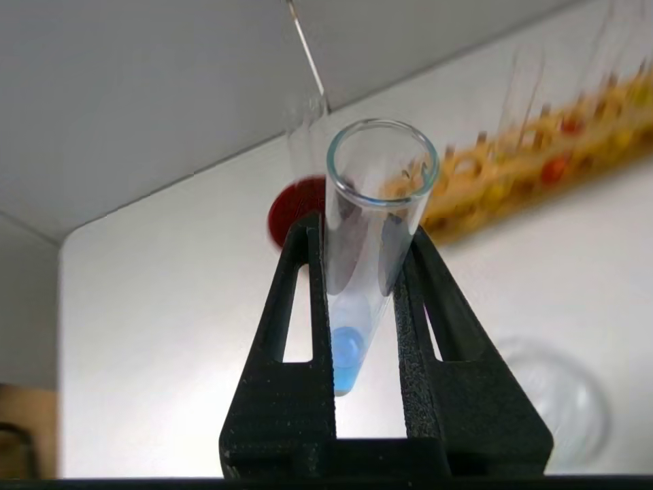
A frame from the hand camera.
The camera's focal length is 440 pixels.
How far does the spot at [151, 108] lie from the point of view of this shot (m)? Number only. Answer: 0.458
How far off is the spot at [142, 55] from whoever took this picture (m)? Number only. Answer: 0.405
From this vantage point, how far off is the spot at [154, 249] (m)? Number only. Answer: 0.536
